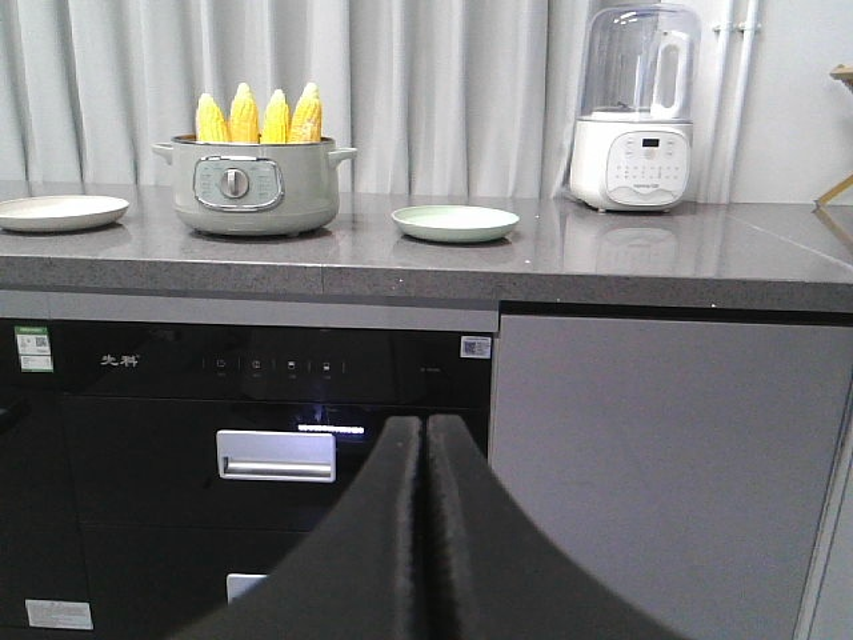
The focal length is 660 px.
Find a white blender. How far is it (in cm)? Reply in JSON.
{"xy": [633, 114], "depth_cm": 121.2}
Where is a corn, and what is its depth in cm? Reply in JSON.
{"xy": [276, 122], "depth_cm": 105.1}
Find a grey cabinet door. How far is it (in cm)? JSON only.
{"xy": [653, 467], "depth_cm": 90.2}
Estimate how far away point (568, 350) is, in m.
0.85
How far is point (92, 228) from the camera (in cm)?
98.5
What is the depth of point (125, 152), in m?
1.43
